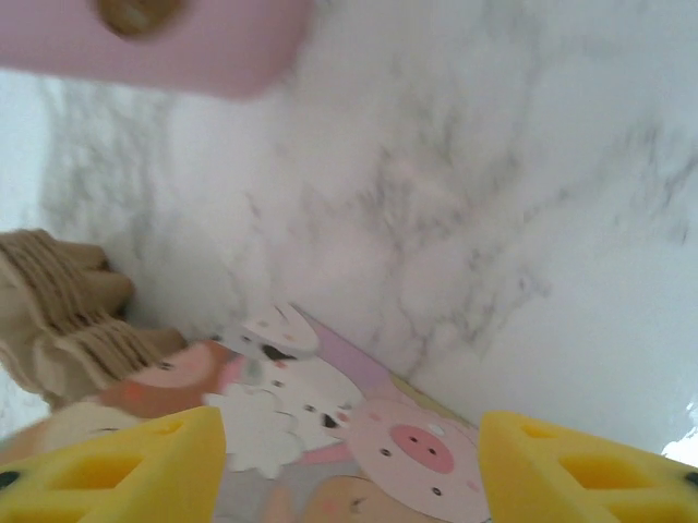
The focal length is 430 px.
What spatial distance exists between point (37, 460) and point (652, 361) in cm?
18.5

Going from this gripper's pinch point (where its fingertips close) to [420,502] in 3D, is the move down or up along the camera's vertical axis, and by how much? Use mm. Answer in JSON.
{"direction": "down", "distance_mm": 50}

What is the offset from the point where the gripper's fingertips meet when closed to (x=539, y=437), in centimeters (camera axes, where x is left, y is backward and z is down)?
(-3.4, 1.7, -0.5)

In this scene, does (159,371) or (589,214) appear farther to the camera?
(159,371)

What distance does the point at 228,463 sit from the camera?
14.7 cm

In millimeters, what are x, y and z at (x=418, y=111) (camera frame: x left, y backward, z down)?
(-30, -184, -66)

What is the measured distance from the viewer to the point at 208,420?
0.280ft

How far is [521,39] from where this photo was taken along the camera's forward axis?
15.7 centimetres

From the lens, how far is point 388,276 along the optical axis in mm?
211

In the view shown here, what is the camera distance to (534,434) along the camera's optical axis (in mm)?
78

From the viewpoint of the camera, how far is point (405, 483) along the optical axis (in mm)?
161

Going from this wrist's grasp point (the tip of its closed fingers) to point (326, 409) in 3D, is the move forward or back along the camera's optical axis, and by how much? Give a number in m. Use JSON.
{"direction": "forward", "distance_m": 0.091}

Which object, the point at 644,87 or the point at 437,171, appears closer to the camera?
the point at 644,87

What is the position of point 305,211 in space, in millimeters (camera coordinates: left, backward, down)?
(23, -230, -29)

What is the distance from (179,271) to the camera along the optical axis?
0.305 meters

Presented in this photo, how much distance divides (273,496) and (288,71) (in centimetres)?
19.1

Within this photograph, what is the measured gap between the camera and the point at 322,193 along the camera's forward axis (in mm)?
222

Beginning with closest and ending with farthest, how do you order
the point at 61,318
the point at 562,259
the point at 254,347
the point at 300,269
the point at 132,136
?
the point at 562,259 < the point at 254,347 < the point at 300,269 < the point at 61,318 < the point at 132,136

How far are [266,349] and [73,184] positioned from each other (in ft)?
0.880

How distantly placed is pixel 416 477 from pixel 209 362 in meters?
0.099

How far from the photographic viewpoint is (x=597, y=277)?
0.528 ft

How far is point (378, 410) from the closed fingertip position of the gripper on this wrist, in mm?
107

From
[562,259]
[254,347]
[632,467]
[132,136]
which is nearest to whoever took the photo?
[632,467]

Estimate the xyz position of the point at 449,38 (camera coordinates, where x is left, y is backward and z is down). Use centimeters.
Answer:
(-4.1, -17.1, -9.1)

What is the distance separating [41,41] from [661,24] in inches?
7.74

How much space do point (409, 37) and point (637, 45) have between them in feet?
0.273

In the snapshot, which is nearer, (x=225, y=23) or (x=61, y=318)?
(x=225, y=23)
